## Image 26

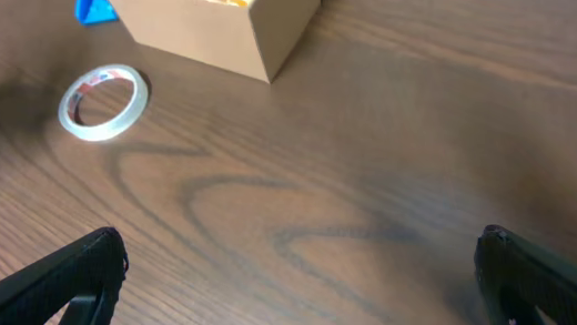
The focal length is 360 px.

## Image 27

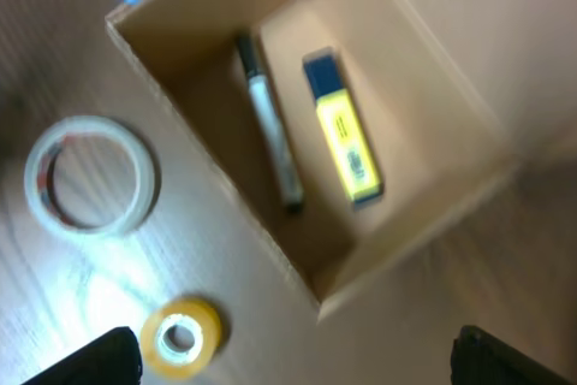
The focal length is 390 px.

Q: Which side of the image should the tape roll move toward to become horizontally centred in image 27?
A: Right.
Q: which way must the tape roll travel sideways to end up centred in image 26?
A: Right.
